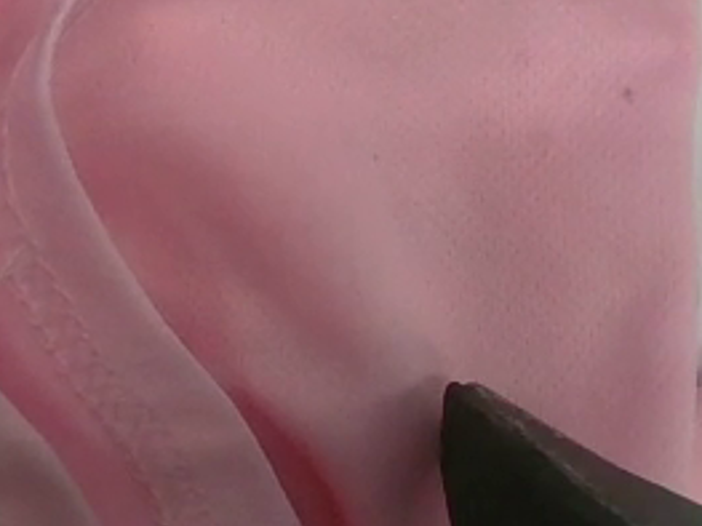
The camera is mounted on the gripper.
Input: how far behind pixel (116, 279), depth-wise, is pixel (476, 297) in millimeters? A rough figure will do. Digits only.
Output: 23
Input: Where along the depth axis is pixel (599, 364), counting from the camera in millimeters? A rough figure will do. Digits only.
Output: 159
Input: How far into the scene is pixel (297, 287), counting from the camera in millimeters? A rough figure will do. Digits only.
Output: 145
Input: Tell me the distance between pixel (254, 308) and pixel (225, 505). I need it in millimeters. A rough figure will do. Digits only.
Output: 27
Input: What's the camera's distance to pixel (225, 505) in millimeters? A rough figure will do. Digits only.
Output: 139
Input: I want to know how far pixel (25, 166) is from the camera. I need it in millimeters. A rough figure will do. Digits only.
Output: 129
